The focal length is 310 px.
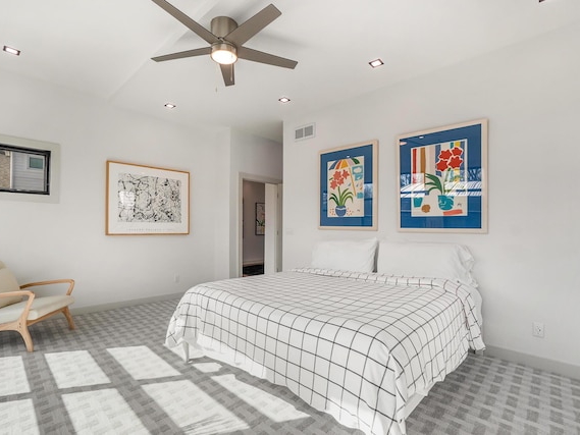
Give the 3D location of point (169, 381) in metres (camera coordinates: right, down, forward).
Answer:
(-0.89, 1.21, 2.27)

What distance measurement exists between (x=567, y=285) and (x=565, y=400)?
0.88 m

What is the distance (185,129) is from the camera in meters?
5.07

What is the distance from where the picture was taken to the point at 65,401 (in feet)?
6.60

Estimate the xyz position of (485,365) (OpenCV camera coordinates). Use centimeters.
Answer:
(166, 126, 257)

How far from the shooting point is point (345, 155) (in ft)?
12.7

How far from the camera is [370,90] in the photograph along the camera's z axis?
3.64 m

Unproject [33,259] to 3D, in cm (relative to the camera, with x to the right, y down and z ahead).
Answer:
(-303, 49, 365)

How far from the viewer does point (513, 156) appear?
106 inches

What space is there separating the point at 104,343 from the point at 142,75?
284 cm

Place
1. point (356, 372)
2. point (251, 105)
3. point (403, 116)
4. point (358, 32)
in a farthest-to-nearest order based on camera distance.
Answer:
1. point (251, 105)
2. point (403, 116)
3. point (358, 32)
4. point (356, 372)

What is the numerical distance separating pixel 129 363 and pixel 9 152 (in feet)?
9.26

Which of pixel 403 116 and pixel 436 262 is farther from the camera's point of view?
pixel 403 116

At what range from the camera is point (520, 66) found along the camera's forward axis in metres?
2.67

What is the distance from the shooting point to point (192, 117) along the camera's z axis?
469 cm

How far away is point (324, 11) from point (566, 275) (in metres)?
2.82

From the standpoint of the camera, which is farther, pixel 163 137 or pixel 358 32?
pixel 163 137

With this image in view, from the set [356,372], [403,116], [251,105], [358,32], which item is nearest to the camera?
[356,372]

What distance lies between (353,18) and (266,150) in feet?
11.5

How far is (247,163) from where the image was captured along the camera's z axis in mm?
5418

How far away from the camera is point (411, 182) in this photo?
3.28 meters

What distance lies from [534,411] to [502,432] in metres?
0.40

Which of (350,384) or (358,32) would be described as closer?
(350,384)
